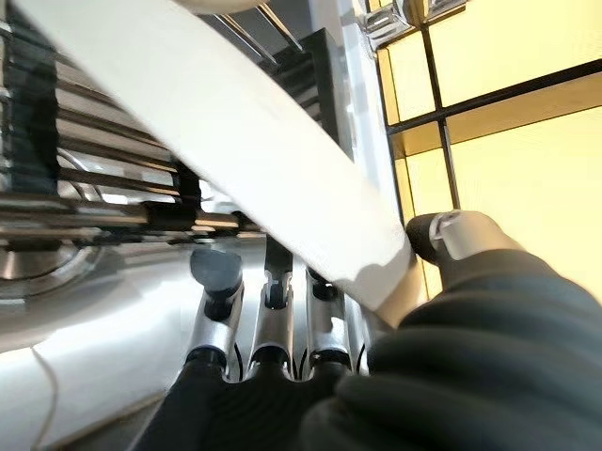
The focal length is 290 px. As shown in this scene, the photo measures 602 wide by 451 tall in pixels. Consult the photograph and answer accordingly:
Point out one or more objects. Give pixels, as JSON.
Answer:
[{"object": "plate", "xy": [236, 142]}]

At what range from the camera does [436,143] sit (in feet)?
1.263

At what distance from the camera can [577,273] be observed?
0.325 metres
